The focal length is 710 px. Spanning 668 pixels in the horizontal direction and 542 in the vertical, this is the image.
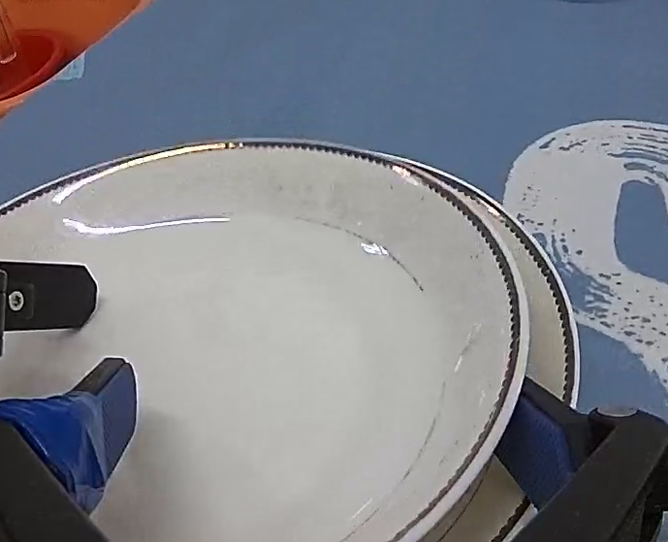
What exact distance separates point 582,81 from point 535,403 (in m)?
0.235

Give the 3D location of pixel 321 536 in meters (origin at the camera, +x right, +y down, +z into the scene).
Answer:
(-0.002, 0.050, 0.129)

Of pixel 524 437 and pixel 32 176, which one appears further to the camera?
pixel 32 176

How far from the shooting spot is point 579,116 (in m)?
0.285

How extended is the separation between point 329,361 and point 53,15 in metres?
0.769

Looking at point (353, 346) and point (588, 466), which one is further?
point (353, 346)

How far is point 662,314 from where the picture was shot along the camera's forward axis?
20.2 centimetres

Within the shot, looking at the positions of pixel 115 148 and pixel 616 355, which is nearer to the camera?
pixel 616 355

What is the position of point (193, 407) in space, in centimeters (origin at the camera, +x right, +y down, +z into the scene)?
(-3.1, 3.1, 15.8)

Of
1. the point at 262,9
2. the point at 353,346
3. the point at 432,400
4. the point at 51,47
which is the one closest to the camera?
the point at 432,400

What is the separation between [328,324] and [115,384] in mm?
56

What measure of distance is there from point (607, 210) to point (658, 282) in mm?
39

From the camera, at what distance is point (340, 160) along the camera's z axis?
185 millimetres

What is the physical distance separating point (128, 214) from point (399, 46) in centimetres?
20.8

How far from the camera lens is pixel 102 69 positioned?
39.6 centimetres

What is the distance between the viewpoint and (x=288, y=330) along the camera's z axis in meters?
0.169

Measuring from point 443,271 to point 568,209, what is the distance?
0.105 meters

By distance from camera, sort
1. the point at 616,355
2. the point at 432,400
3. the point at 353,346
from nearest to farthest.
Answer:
the point at 432,400, the point at 353,346, the point at 616,355

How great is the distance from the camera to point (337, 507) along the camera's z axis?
0.438 feet

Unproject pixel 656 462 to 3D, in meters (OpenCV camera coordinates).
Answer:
(0.040, 0.024, 0.081)

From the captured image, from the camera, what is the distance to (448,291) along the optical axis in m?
0.156

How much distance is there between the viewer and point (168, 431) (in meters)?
0.154

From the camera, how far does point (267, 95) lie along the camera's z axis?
337 mm
